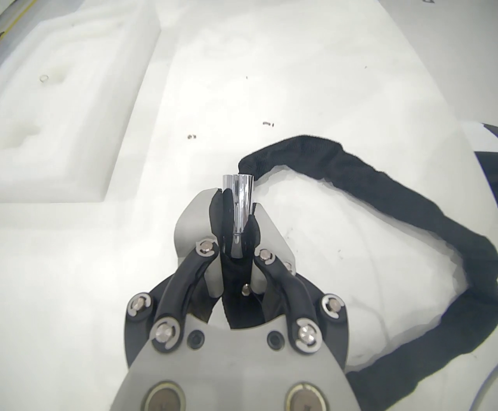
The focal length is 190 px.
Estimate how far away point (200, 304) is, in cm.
7.8
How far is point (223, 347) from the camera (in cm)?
5.6
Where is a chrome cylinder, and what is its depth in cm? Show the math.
Pixel: (239, 184)
Endpoints: (235, 257), (238, 174)
Apparent size = sqrt((238 - 235)^2 + (257 - 174)^2) = 83 px
Real size ≈ 5.0 cm
Depth = focal length * real size / apparent size = 190 * 5.0 / 83 = 11.4 cm
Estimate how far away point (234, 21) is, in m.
0.265
